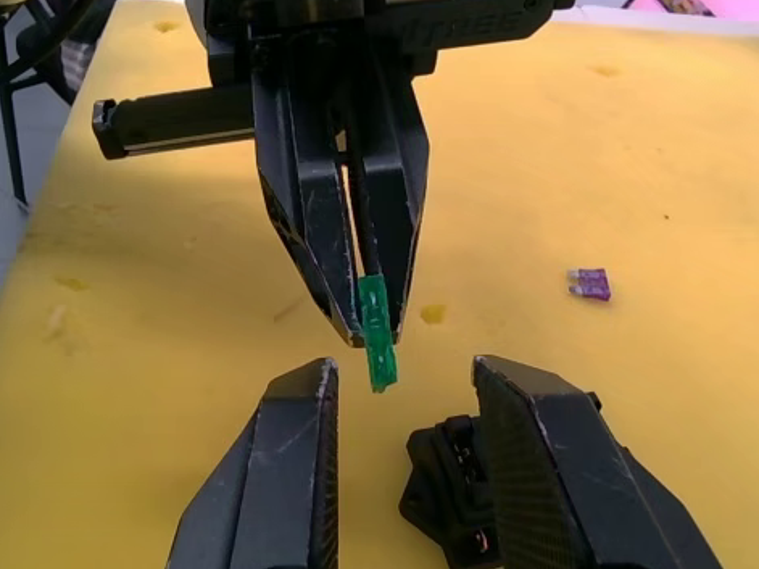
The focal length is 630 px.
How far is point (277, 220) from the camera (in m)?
0.13
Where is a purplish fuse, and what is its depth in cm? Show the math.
Location: (590, 282)
Edges: (568, 284), (608, 284)
Size in the image = 608 - 568 = 40 px
Actual size ≈ 1.9 cm
Distance = focal length × actual size / size in the image = 630 × 1.9 / 40 = 29.9 cm
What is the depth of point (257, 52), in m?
0.14
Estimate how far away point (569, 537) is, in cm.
6.3
